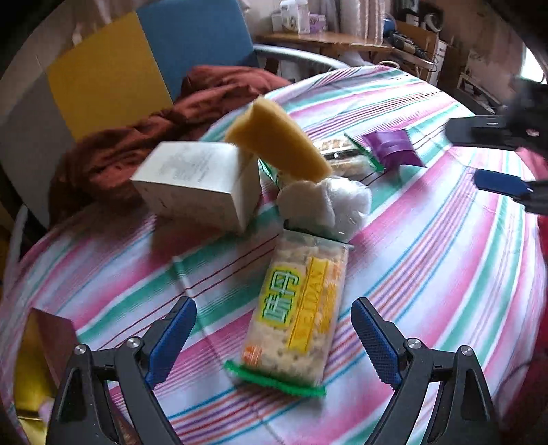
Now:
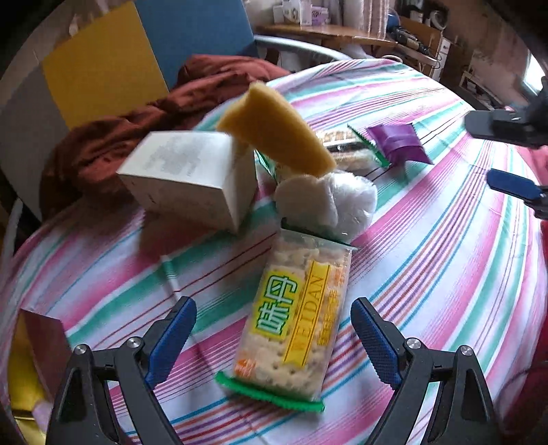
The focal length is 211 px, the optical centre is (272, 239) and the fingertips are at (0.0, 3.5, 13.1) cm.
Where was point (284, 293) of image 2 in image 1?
[287, 286]
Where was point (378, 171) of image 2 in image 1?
[373, 176]
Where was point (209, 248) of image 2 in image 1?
[218, 249]
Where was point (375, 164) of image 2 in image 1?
[370, 169]
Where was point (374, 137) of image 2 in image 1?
[370, 144]
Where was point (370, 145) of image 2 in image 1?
[364, 152]
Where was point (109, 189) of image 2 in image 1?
[121, 196]
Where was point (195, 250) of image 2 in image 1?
[205, 251]
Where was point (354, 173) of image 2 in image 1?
[350, 178]
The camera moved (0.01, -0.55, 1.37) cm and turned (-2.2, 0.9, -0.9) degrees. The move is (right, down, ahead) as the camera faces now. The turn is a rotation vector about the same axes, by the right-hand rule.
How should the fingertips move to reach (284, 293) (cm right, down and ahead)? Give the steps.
In image 1: (287, 286)
Lens distortion: small
Without the rotation = (287, 286) rotated by (2.2, -0.9, 0.9) degrees = (283, 278)
Parallax in y = 278 - 293 = -15 px
Pixels from centre = 278 - 239 = 39 px
Depth = (focal length * move down - pixels from centre * move ahead) / parallax = (211 * (-0.55) - 39 * 1.37) / (-15) = (-116.05 - 53.43) / (-15) = -169.48 / (-15) = 11.3 cm
Right of the camera = (x - centre x) * depth / focal length = (284 - 272) * 11.3 / 211 = 0.6 cm
Down from the camera = (y - centre y) * depth / focal length = (293 - 239) * 11.3 / 211 = 2.9 cm
From the fingertips = (right, down, depth) - fingertips = (0.6, 2.9, 11.3) - (0.0, 3.5, 13.1) = (0.6, -0.6, -1.8) cm
Between the fingers? yes
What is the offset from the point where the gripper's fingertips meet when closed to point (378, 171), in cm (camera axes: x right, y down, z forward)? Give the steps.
In image 1: (373, 176)
Lens distortion: too large to triangulate
Estimated depth ~ 17.2 cm
Right of the camera ~ 9.9 cm
Down from the camera ~ -6.4 cm
From the fingertips = (right, down, depth) - fingertips = (9.9, -6.4, 17.2) - (0.0, 3.5, 13.1) = (9.9, -9.9, 4.1) cm
Between the fingers? no
